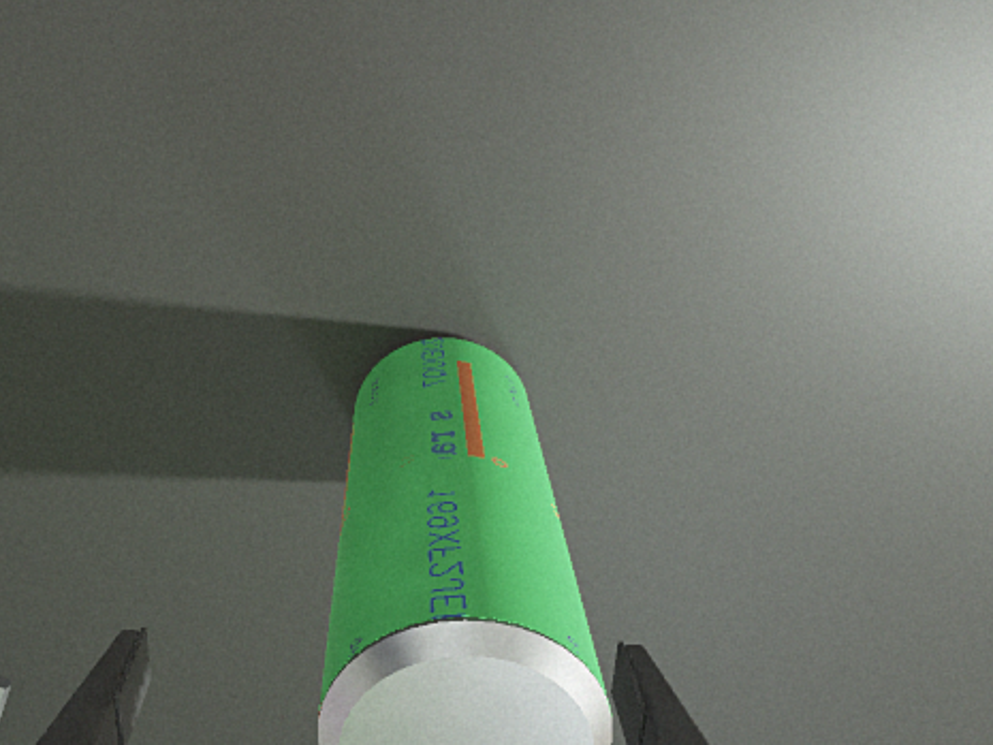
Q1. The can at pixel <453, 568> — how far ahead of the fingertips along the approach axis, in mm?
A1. ~33 mm

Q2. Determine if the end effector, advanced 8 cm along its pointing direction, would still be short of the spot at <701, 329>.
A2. yep

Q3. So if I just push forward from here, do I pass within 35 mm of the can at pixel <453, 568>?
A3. yep

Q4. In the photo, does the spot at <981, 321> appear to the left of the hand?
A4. nope

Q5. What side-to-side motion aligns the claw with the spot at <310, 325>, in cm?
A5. left 2.4 cm

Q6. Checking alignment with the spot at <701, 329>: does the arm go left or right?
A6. right

